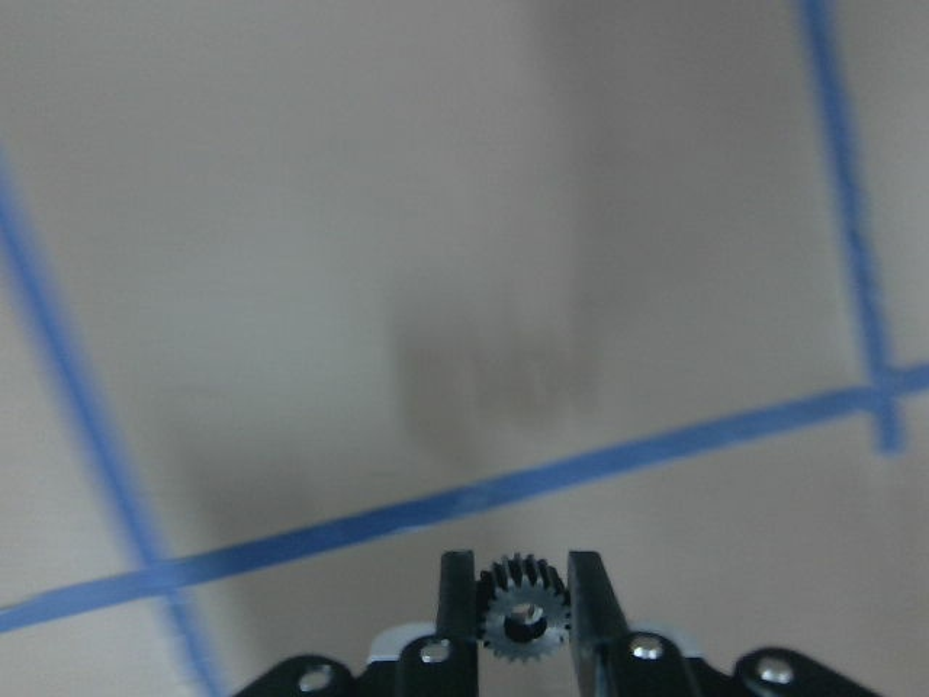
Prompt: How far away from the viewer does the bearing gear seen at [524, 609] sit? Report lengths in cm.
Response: 13.9cm

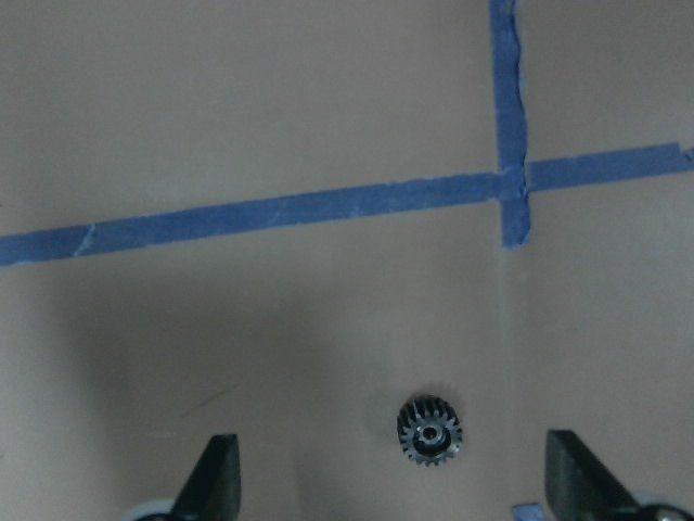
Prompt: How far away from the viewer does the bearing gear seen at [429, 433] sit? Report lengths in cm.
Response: 17.8cm

